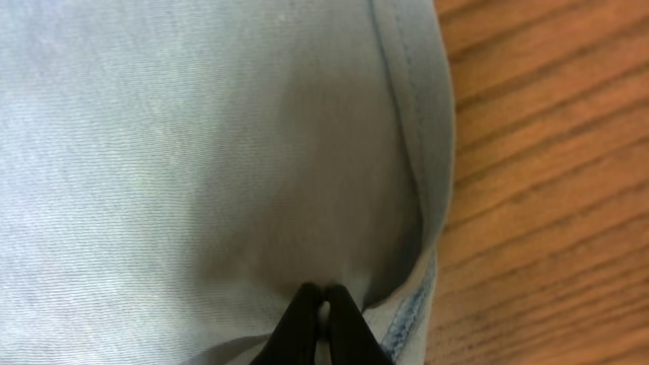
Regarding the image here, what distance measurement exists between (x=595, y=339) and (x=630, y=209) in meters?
0.042

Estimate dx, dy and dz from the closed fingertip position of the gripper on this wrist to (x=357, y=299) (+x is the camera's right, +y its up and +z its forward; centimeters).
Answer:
(1.1, 0.0, 0.2)

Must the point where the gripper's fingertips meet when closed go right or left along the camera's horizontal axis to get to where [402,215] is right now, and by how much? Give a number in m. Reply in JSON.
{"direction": "right", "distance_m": 0.023}

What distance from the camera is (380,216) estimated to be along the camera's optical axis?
0.092 metres

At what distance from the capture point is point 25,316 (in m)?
0.098

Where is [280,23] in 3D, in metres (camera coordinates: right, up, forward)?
(-0.010, 0.039, 0.081)

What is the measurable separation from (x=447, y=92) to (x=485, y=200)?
0.032 meters

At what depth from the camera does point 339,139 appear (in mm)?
87

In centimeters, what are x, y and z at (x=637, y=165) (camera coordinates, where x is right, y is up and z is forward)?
(8.6, 0.4, 8.9)

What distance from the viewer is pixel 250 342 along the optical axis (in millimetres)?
100

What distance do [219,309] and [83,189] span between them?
5.1cm

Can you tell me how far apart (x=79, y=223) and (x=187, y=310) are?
0.128 feet

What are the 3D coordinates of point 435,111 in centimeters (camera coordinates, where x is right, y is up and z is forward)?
(2.9, 1.8, 8.5)

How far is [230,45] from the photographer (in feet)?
0.267

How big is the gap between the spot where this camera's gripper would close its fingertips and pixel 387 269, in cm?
2.1

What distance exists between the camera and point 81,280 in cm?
9.5

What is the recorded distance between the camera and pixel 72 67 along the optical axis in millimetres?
82

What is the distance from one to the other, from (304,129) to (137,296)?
0.070 meters

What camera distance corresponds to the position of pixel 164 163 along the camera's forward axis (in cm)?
8.8

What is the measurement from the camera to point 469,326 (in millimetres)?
101
